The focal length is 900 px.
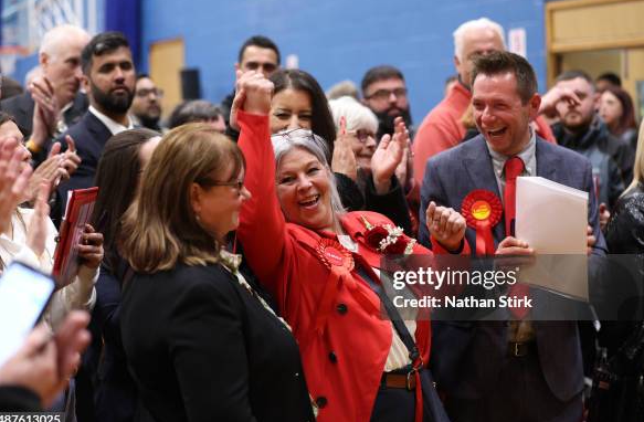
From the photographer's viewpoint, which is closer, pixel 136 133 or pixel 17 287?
pixel 17 287

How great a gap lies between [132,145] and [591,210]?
1.56 meters

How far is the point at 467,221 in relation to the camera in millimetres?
2974

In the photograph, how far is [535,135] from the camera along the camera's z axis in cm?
319

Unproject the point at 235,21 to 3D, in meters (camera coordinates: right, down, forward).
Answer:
(-1.07, -2.34, 11.12)

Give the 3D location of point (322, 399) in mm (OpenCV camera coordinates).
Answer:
(0, 501, 2391)

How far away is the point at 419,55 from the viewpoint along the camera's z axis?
339 inches

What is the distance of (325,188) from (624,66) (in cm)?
525

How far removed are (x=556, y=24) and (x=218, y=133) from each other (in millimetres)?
5797

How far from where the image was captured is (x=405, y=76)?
28.8 feet

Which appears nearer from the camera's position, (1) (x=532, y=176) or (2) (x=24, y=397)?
(2) (x=24, y=397)

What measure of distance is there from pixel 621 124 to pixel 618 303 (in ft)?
12.4

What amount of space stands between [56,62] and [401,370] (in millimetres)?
3373

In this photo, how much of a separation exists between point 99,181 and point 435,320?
1.16 m

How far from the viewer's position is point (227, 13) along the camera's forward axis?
1129 cm

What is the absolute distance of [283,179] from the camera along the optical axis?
261 centimetres

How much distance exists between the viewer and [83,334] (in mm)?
1357

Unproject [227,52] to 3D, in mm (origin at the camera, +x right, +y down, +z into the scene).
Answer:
(-1195, -1994, 11315)

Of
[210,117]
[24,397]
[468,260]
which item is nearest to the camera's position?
[24,397]

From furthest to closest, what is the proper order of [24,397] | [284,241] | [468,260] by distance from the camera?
1. [468,260]
2. [284,241]
3. [24,397]

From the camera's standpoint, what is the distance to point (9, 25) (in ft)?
49.3

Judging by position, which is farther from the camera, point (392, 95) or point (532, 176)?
point (392, 95)

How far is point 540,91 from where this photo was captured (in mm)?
7368
